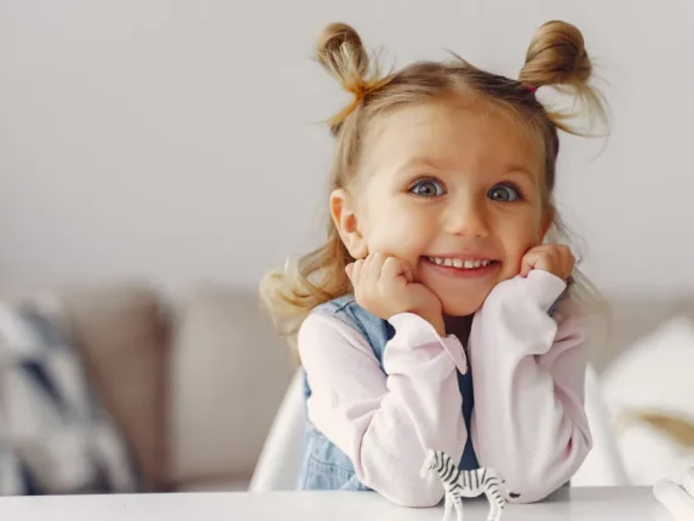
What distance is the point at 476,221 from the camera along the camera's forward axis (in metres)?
0.76

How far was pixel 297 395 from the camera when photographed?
43.7 inches

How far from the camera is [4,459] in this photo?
199 cm

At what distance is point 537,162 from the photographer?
2.65ft

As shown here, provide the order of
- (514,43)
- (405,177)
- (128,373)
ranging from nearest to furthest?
(405,177) < (514,43) < (128,373)

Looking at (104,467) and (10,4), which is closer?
(104,467)

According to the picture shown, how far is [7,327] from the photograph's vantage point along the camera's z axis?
6.98ft

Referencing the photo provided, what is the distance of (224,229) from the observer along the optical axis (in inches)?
103

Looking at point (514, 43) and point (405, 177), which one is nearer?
point (405, 177)

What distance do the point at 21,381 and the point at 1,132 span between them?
80 centimetres

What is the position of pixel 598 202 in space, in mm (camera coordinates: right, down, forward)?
(586, -134, 2492)

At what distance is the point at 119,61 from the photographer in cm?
258

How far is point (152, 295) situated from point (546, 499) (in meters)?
1.76

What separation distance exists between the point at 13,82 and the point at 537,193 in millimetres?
2081

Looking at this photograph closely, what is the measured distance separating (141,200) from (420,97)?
191 centimetres

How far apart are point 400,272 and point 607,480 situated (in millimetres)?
454

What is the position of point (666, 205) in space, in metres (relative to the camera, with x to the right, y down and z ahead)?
(0.75, -0.13, 2.51)

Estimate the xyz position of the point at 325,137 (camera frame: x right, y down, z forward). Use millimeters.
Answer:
(-53, -299, 2571)

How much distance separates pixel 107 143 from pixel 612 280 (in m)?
1.29

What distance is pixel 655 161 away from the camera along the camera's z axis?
2460mm

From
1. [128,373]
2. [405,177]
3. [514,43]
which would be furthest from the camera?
[128,373]

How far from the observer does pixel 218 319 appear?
234 centimetres

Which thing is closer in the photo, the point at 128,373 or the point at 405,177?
the point at 405,177
